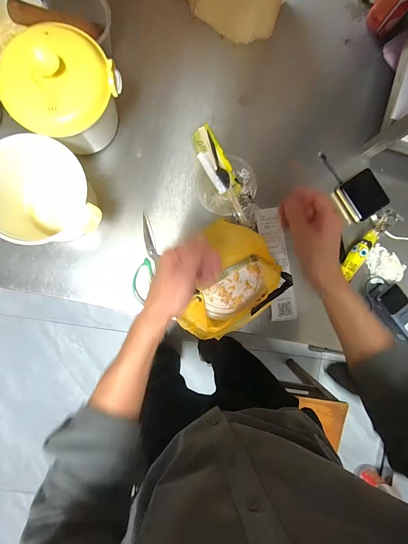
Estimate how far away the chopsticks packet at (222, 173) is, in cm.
51.9
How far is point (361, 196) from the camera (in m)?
0.563
